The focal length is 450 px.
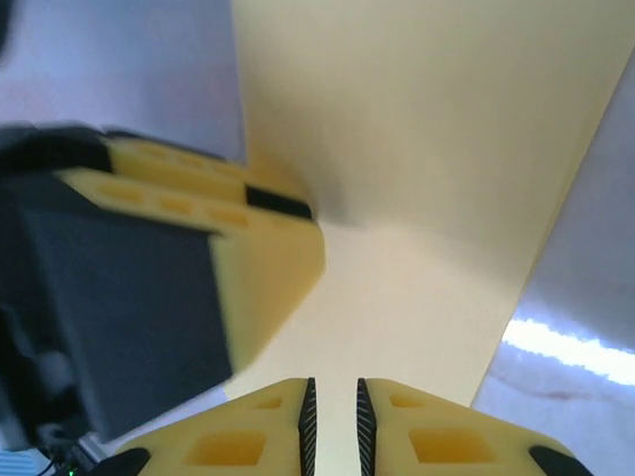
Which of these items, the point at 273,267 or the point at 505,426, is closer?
the point at 505,426

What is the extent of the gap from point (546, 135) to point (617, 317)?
41 millimetres

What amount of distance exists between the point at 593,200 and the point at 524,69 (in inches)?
1.18

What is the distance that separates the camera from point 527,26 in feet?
0.28

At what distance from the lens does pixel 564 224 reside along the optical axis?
93 mm

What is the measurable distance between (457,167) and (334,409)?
0.10 m

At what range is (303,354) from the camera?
0.17 metres

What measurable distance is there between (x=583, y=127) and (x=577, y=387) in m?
0.06

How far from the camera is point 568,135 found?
3.44 inches

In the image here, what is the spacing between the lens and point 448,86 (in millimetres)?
101

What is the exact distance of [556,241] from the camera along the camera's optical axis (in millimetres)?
95

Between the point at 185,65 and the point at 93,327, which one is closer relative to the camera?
the point at 93,327

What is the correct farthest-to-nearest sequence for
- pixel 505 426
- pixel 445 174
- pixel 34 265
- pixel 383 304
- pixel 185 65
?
pixel 185 65
pixel 383 304
pixel 445 174
pixel 34 265
pixel 505 426

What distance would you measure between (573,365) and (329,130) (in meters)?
0.09

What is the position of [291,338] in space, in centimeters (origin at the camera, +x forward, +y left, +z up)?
(17.0, 1.0, -3.8)

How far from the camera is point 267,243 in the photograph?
0.10 metres

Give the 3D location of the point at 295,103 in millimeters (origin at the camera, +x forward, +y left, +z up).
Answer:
(133, 7, 40)

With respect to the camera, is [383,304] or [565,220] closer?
[565,220]

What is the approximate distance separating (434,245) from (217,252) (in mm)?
56

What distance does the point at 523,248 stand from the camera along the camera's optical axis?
100 mm

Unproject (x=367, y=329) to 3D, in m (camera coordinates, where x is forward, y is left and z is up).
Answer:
(0.142, -0.016, -0.029)

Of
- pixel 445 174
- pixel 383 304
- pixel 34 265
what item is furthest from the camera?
pixel 383 304

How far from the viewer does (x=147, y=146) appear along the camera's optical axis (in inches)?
5.46
